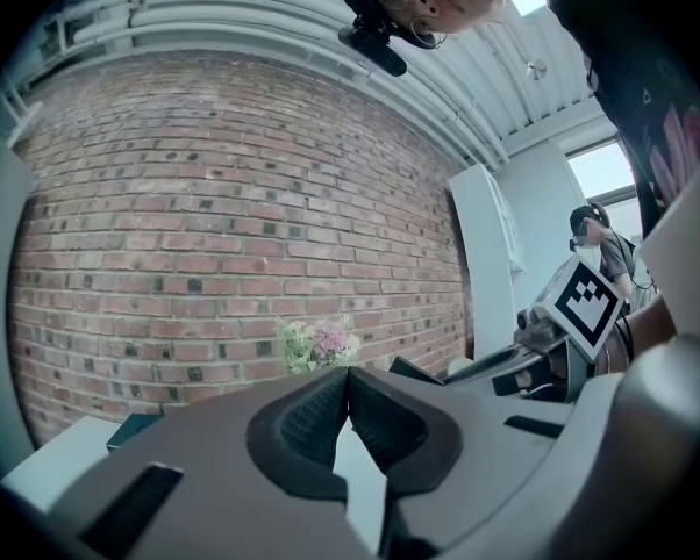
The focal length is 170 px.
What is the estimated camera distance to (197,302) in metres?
0.385

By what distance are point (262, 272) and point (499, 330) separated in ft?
3.999

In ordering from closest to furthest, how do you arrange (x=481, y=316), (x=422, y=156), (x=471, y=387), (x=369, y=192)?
1. (x=471, y=387)
2. (x=369, y=192)
3. (x=481, y=316)
4. (x=422, y=156)

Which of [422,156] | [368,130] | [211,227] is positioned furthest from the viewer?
[422,156]

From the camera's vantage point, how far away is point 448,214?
44.62 inches

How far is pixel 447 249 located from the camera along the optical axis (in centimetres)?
103.7

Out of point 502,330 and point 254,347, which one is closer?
point 254,347

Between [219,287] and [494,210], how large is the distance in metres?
1.388

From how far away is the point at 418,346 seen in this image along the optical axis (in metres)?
0.771

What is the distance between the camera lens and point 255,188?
1.661ft

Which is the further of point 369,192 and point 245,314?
point 369,192

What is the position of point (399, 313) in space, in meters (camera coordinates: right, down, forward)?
(0.214, 0.143, 0.739)

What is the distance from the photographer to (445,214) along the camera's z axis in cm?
111.3

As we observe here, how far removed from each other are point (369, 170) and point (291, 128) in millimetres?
408

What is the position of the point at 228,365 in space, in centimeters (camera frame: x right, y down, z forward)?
(-33.4, 23.5, 40.0)

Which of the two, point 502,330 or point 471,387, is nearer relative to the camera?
point 471,387

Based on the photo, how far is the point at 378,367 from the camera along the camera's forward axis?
0.641 metres

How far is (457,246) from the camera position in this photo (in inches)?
44.22

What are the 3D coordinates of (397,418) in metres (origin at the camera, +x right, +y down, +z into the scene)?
(0.019, 0.057, 0.060)

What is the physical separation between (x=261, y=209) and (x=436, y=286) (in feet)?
2.954

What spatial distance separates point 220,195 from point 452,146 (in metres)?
2.114

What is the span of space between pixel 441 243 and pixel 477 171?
0.591 metres

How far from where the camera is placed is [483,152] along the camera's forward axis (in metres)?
1.391
